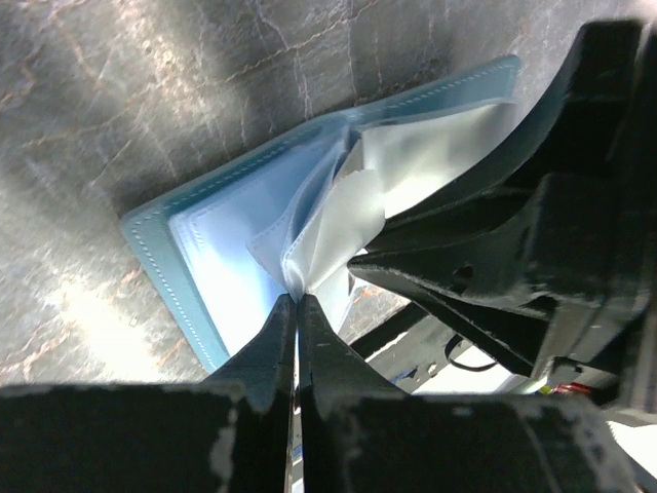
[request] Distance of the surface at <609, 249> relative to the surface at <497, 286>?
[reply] about 28 mm
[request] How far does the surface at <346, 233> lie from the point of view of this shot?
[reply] about 156 mm
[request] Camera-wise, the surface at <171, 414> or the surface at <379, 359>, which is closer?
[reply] the surface at <171, 414>
